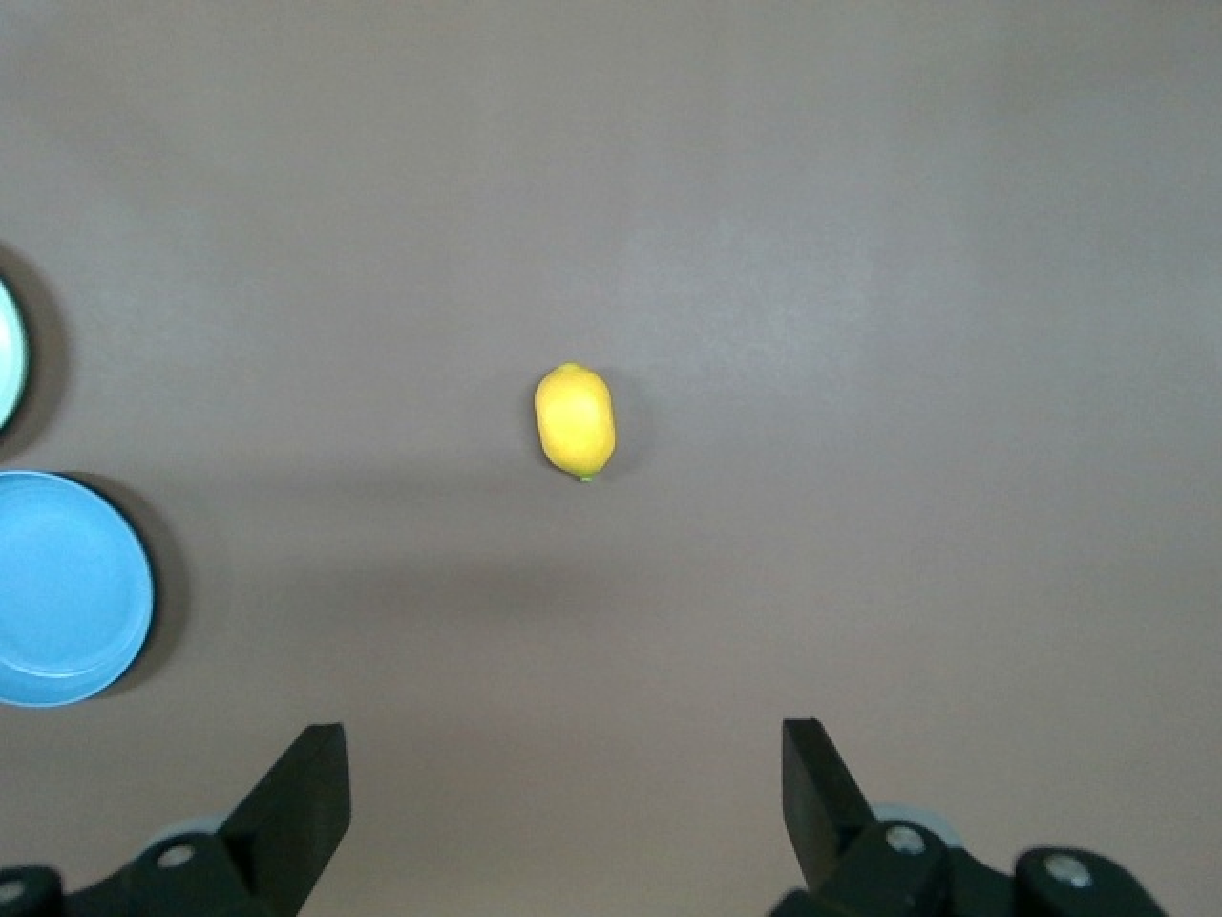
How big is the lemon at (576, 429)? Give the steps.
Physical size ≈ 9.0 cm
Edge pixels: (567, 363), (584, 480)
Apparent size = √((584 - 567)² + (480 - 363)²) = 118 px
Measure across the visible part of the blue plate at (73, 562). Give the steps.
Physical size ≈ 18.2 cm
Edge pixels: (77, 484), (77, 700)
Apparent size = 700 - 484 = 216 px
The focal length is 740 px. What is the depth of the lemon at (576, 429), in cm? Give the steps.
Depth = focal length · physical size / apparent size = 740 · 9.0 / 118 = 56.4 cm
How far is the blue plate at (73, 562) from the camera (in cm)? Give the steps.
Depth = focal length · physical size / apparent size = 740 · 18.2 / 216 = 62.4 cm
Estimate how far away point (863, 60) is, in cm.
56.2
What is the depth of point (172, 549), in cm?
61.7
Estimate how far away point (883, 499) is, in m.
0.599
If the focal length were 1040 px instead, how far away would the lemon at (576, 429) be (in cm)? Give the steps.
Depth = focal length · physical size / apparent size = 1040 · 9.0 / 118 = 79.3 cm
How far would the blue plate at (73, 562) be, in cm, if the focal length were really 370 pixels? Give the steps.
Depth = focal length · physical size / apparent size = 370 · 18.2 / 216 = 31.2 cm
